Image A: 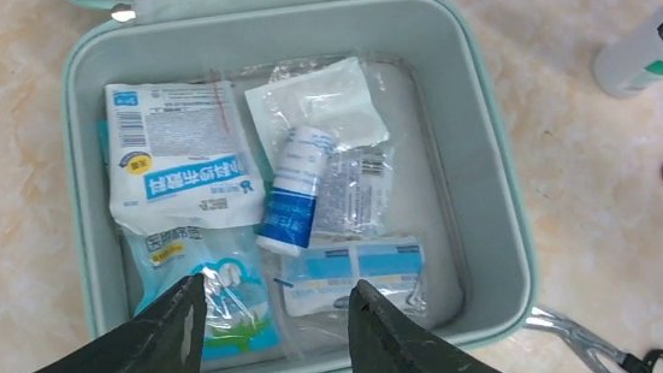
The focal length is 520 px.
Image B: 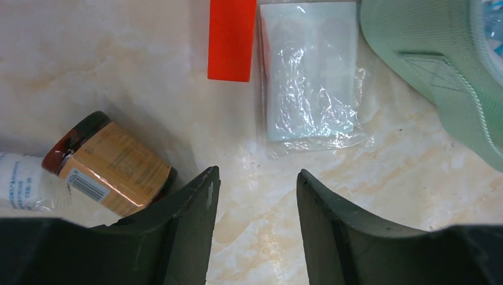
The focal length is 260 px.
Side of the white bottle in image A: right.
